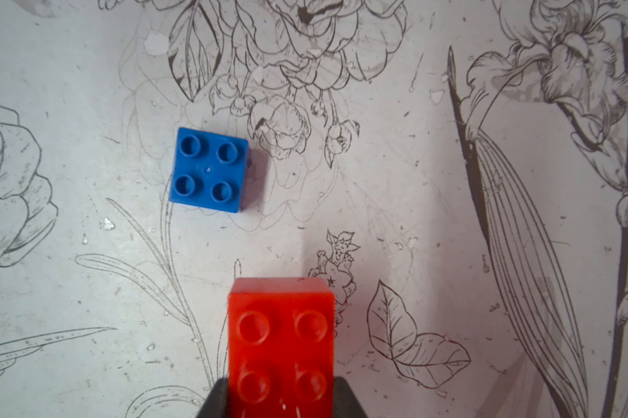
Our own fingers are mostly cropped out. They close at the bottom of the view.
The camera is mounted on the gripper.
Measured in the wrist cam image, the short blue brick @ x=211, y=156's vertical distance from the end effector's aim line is 5.8 centimetres up.
